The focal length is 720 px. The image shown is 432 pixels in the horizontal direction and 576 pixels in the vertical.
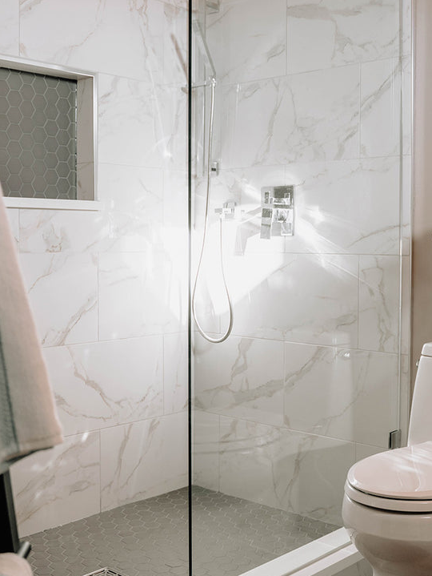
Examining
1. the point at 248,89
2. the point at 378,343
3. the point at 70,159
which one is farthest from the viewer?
the point at 70,159

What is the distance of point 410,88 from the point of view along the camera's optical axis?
8.18 ft

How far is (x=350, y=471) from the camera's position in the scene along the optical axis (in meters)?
1.89

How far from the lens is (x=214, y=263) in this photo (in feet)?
6.58

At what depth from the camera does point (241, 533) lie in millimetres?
2068

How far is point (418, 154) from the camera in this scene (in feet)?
8.14

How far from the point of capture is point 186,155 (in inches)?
129

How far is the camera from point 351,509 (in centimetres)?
182

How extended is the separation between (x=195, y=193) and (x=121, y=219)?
108 centimetres

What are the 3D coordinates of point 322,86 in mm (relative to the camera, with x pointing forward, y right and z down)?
(2236, 338, -639)

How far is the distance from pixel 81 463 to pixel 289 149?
4.94 ft

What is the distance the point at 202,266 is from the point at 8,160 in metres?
1.09

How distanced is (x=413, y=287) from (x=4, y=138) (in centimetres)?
159

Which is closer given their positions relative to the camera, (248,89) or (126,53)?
(248,89)

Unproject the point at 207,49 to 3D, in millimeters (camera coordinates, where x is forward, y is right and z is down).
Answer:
(1950, -23, -656)

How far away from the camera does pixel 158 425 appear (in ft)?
10.4

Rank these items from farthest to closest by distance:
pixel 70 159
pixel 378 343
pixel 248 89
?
pixel 70 159, pixel 378 343, pixel 248 89

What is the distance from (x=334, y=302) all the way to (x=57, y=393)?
3.72ft

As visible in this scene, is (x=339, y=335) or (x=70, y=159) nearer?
(x=339, y=335)

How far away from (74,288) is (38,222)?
301 millimetres

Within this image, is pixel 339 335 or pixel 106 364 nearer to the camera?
pixel 339 335

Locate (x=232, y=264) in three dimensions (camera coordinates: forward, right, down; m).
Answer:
(2.04, 0.05, -0.07)

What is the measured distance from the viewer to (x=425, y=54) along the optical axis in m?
2.45
